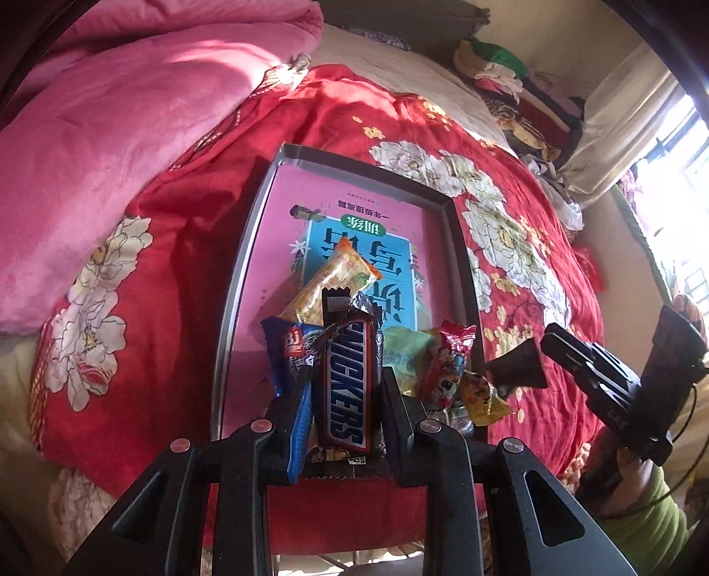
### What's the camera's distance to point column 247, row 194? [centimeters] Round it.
23

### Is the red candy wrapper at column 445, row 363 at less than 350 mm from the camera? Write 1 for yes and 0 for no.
1

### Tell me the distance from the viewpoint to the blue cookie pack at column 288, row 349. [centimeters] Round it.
15

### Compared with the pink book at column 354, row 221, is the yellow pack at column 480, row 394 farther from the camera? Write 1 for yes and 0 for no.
0

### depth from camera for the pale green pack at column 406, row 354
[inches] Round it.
8

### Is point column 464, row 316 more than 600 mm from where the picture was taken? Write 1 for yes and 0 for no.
0

